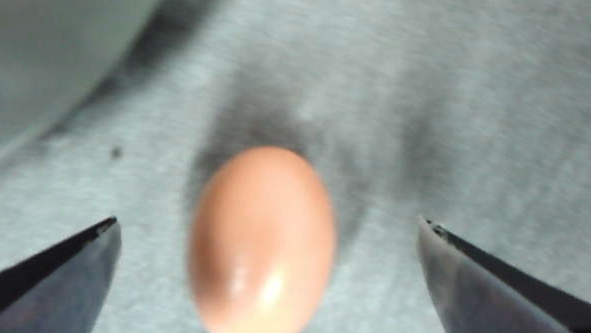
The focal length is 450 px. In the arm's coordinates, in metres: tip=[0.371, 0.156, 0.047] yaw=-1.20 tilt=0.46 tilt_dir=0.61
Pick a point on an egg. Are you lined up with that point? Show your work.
Egg: pixel (263, 234)
Where the gripper would land: (281, 251)
Gap right in the image ≈ -0.004 m
Gap up in the image ≈ 0.004 m
Image right, in the arm's axes = (cos(yaw), sin(yaw)) = (cos(-1.20), sin(-1.20)) = (0.362, -0.932)
Image up, in the arm's axes = (-sin(yaw), cos(yaw)) = (0.932, 0.362)
Move = gap right × image right + gap up × image up = -0.004 × (0.362, -0.932) + 0.004 × (0.932, 0.362) = (0.002, 0.005) m
Target = tip + move = (0.371, 0.156) + (0.002, 0.005) = (0.373, 0.161) m
Length of the move = √(0.002² + 0.005²) = 0.005 m
Lined up (within 0.02 m)? 0.005 < 0.02, so yes
